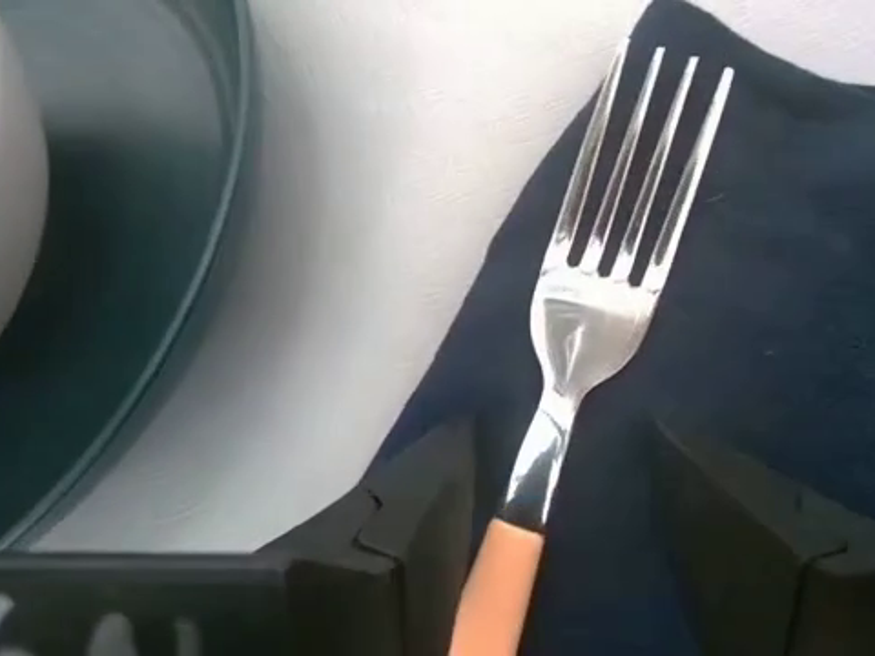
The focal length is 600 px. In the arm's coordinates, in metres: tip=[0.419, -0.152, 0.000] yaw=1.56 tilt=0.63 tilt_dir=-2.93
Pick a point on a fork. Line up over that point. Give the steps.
Fork: at (584, 328)
Going straight down, the gripper lands at: (561, 433)
Offset right in the picture ≈ 0.005 m
Offset up in the picture ≈ 0.019 m
Picture right, in the arm's axes = (cos(yaw), sin(yaw)) = (cos(1.56), sin(1.56)) = (0.011, 1.000)
Picture up, in the arm's axes = (-sin(yaw), cos(yaw)) = (-1.000, 0.011)
Move = offset right × picture right + offset up × picture up = 0.005 × (0.011, 1.000) + 0.019 × (-1.000, 0.011) = (-0.019, 0.005) m
Goal = tip + move = (0.419, -0.152) + (-0.019, 0.005) = (0.400, -0.147) m
Distance to move = √((-0.019)² + 0.005²) = 0.01965 m
Lined up to begin with (within 0.02 m)? 0.01965 < 0.02, so yes
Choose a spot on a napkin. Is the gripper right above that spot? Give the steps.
Napkin: at (866, 328)
Going straight down, the gripper lands at: (561, 433)
Offset right in the picture ≈ 0.055 m
Offset up in the picture ≈ 0.018 m
Picture right, in the arm's axes = (cos(yaw), sin(yaw)) = (cos(1.56), sin(1.56)) = (0.011, 1.000)
Picture up, in the arm's axes = (-sin(yaw), cos(yaw)) = (-1.000, 0.011)
Move = offset right × picture right + offset up × picture up = 0.055 × (0.011, 1.000) + 0.018 × (-1.000, 0.011) = (-0.017, 0.055) m
Goal = tip + move = (0.419, -0.152) + (-0.017, 0.055) = (0.402, -0.097) m
Distance to move = √((-0.017)² + 0.055²) = 0.058 m
Lined up (within 0.02 m)? 0.058 ≥ 0.02, so no
